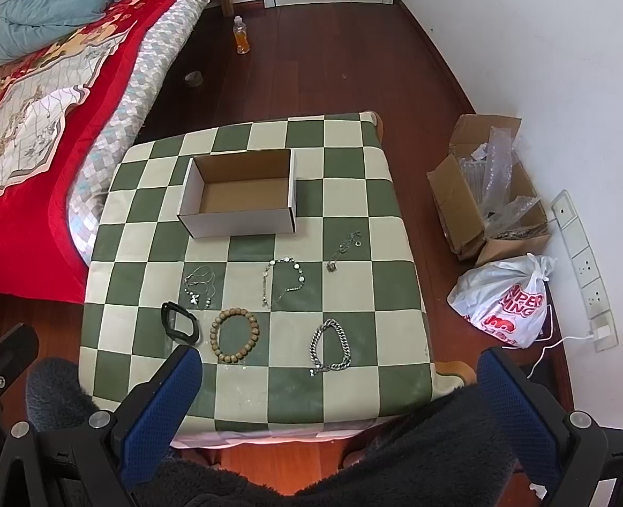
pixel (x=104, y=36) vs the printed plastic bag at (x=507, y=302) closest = printed plastic bag at (x=507, y=302)
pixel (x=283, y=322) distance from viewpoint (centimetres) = 45.1
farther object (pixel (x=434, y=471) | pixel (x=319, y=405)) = pixel (x=319, y=405)
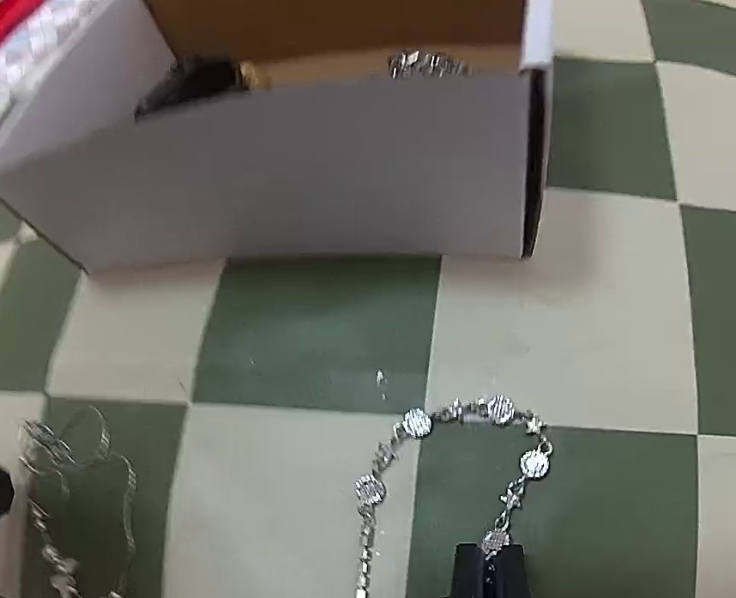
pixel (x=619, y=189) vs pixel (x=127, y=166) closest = pixel (x=127, y=166)
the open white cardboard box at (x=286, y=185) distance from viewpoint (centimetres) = 13.6
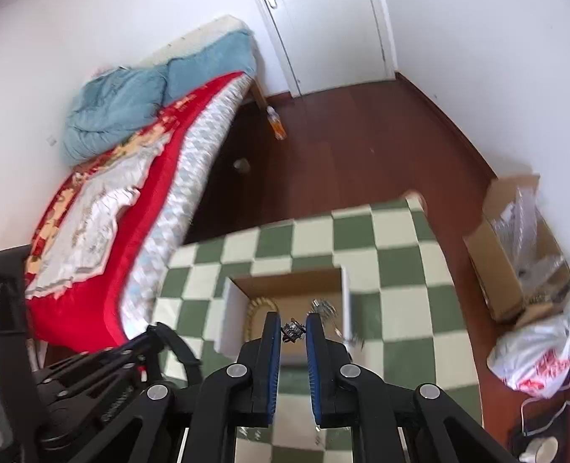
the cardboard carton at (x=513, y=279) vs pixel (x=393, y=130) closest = cardboard carton at (x=513, y=279)
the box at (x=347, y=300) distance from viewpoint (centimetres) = 30.0
